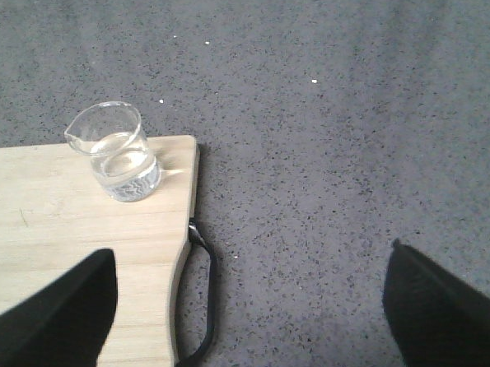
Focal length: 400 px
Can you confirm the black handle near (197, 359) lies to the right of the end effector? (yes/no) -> No
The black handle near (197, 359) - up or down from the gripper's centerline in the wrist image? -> Down
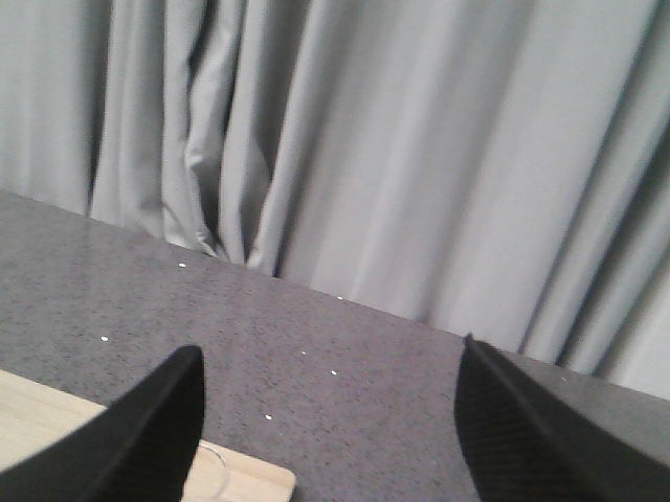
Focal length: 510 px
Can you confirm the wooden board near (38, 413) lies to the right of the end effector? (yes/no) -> No
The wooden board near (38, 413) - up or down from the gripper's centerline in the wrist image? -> Down
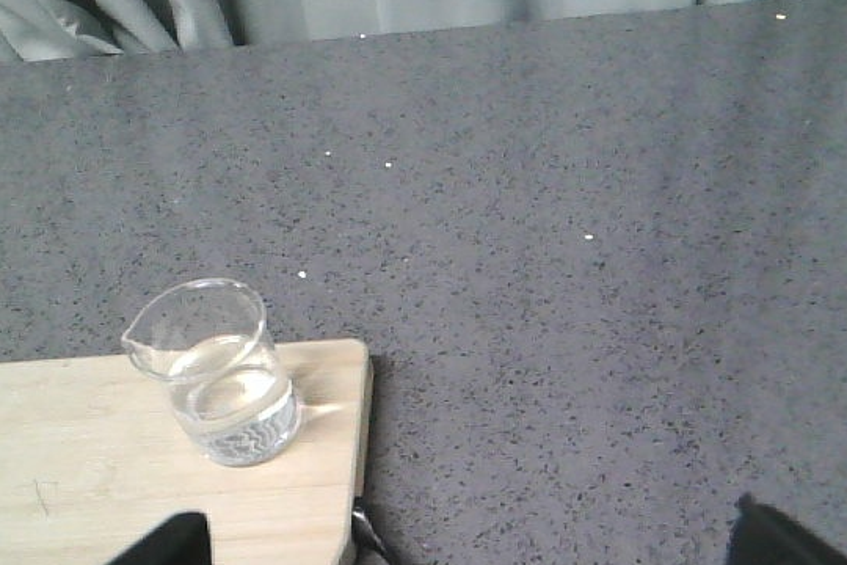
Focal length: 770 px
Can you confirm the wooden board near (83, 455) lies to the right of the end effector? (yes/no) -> No
